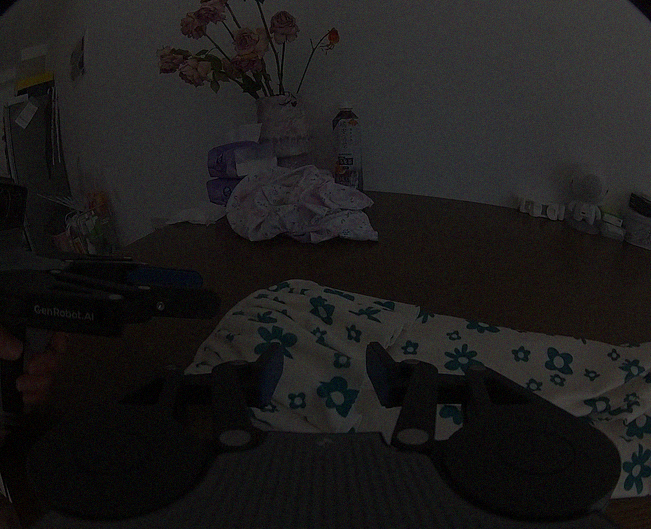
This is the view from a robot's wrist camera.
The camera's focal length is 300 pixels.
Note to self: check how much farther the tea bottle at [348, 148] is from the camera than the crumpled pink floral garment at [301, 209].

Roughly 0.192 m.

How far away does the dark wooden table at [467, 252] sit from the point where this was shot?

Roughly 0.382 m.

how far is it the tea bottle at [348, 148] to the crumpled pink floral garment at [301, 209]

Roughly 0.278 m.

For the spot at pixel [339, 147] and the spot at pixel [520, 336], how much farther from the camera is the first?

Roughly 0.424 m.

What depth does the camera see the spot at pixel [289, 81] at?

Roughly 0.655 m.

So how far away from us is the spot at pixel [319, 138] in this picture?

Roughly 0.699 m.

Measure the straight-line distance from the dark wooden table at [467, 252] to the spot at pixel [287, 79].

Roughly 0.612 m.

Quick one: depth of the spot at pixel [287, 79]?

Roughly 0.654 m.

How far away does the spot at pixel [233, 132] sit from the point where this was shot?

Roughly 0.603 m.

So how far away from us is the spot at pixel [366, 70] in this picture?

Roughly 0.569 m.

